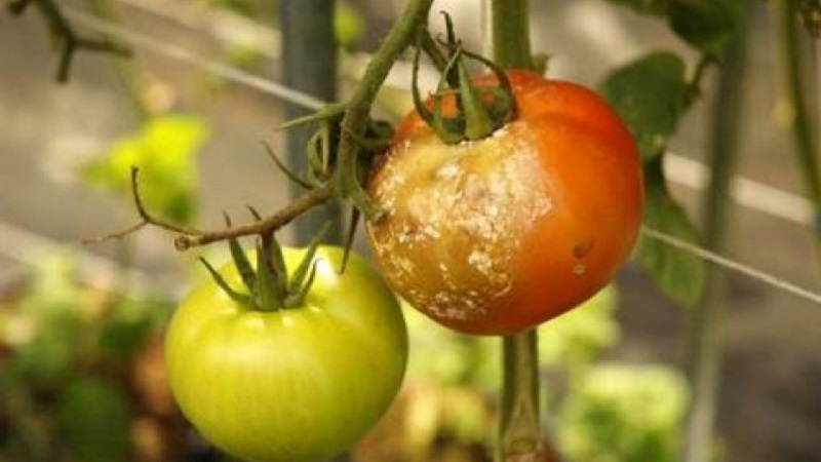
[request] How far off is the thin branch at x=221, y=234 from whoever took this picture?
[A] 22.6cm [B] 121.2cm [C] 39.6cm [D] 69.3cm
[reply] D
[request] Based on this photo, what's the distance between the thin branch at x=221, y=234 and the tomato calyx at x=268, y=274?
[A] 2.1cm [B] 8.0cm [C] 4.1cm
[reply] C
[request] Tell which is farther away: the tomato at x=508, y=209 or the green leaf at x=662, y=255.
[A] the green leaf [B] the tomato
[reply] A
[request] The spot at x=311, y=337 is how far from the camera?
[A] 72.8cm [B] 111.0cm
[reply] A
